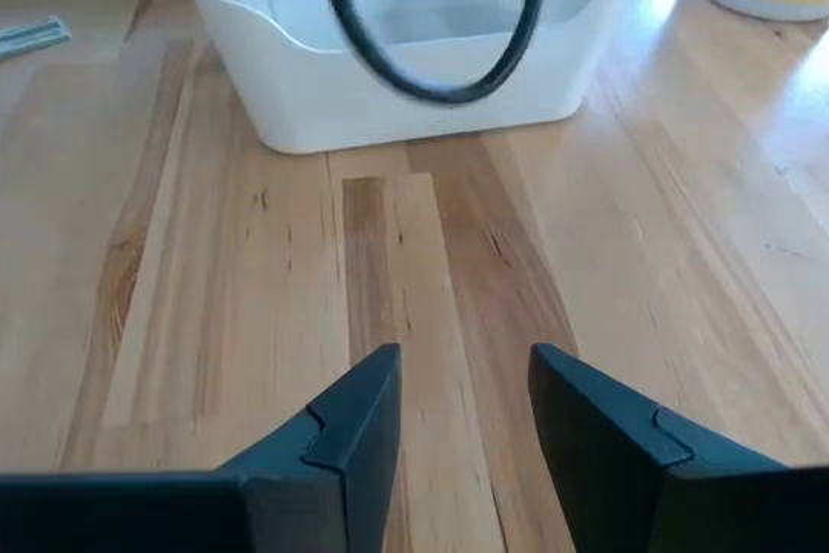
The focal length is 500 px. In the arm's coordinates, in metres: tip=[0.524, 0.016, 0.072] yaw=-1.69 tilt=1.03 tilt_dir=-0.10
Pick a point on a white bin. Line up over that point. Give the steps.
White bin: at (318, 105)
Spot straight below the gripper: (462, 470)
Gap right in the picture ≈ -0.062 m
Gap up in the picture ≈ 0.153 m
Picture right, in the arm's axes = (cos(yaw), sin(yaw)) = (cos(-1.69), sin(-1.69)) = (-0.119, -0.993)
Picture up, in the arm's axes = (-sin(yaw), cos(yaw)) = (0.993, -0.119)
Move = gap right × picture right + gap up × picture up = -0.062 × (-0.119, -0.993) + 0.153 × (0.993, -0.119) = (0.159, 0.043) m
New position = tip + move = (0.524, 0.016) + (0.159, 0.043) = (0.683, 0.059) m
Length of the move = √(0.159² + 0.043²) = 0.165 m
Lined up to begin with (within 0.02 m)? 0.165 ≥ 0.02, so no
